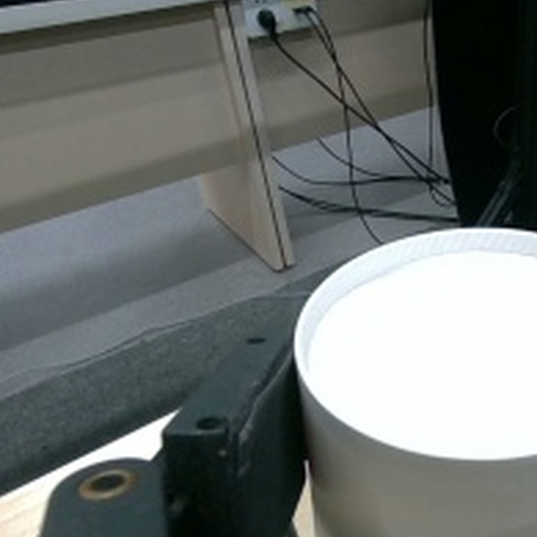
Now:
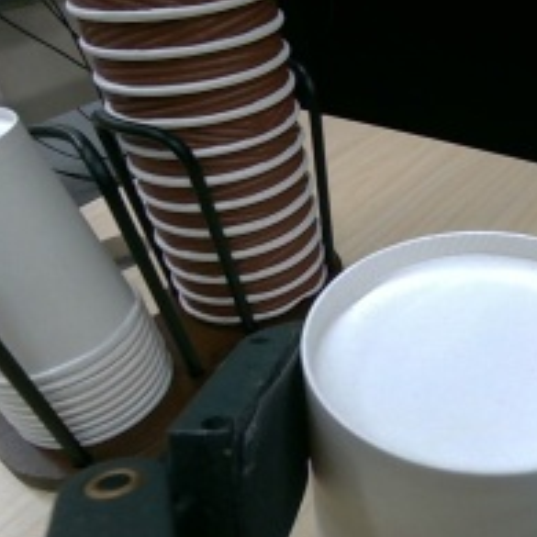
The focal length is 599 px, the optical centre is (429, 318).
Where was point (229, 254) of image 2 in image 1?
out of view
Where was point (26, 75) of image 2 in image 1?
[287, 104]
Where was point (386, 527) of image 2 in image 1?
moved
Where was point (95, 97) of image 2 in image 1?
[340, 130]
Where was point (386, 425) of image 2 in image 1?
moved
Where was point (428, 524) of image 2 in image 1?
moved
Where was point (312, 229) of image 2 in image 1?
out of view
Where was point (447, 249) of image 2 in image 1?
moved
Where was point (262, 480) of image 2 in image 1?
on the gripper
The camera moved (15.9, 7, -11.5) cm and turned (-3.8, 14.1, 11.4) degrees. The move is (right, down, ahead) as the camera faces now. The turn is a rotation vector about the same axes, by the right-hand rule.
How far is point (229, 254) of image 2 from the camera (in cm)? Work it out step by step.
In image 1: out of view, so can't triangulate
Depth by eye: about 29.0 cm
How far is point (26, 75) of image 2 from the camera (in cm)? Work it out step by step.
In image 1: (287, 104)
Lens distortion: too large to triangulate
Depth by eye: about 135.4 cm
